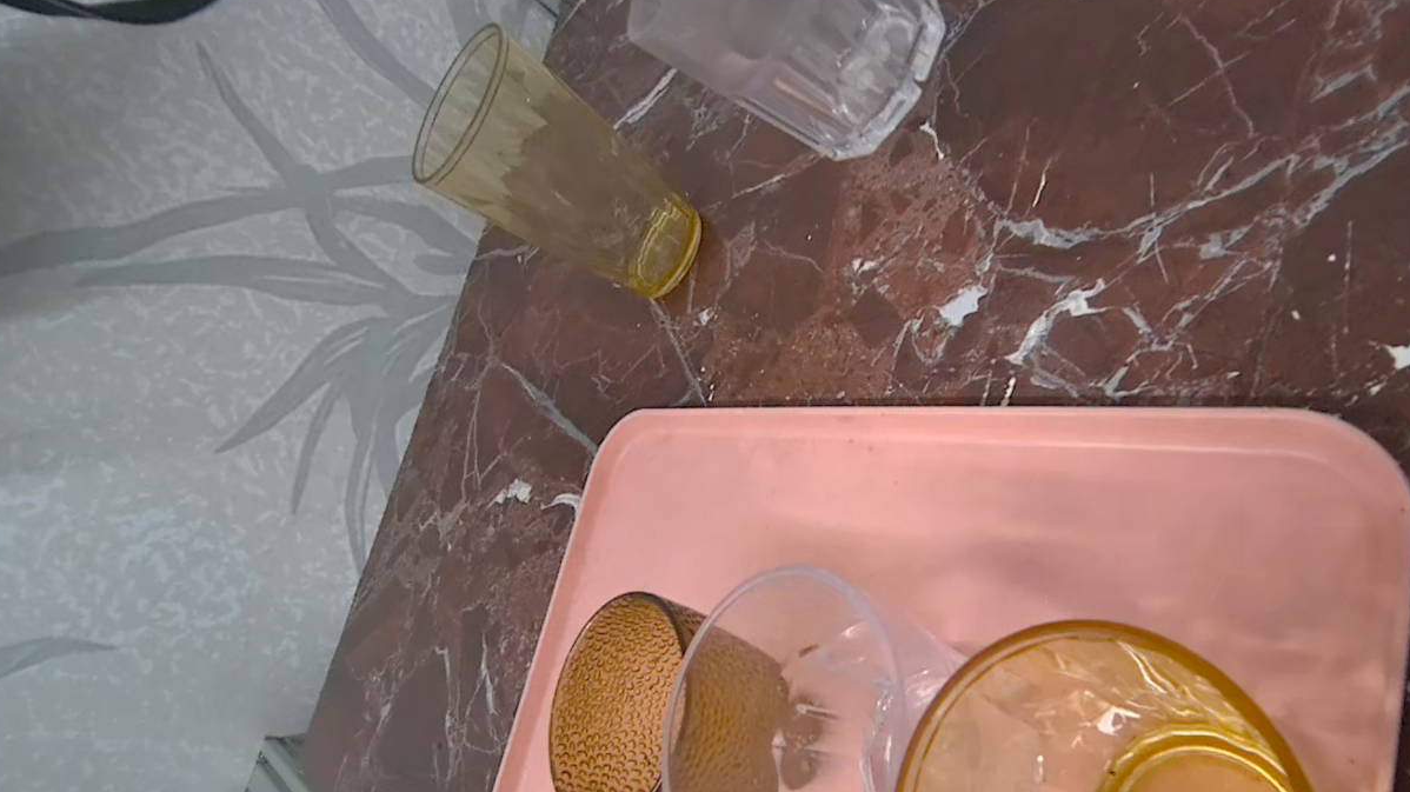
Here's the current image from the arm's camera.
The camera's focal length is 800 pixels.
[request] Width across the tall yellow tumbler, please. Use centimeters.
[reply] 7.2 cm, roughly.
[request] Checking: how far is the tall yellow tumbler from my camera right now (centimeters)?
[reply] Looks like 40.9 cm.
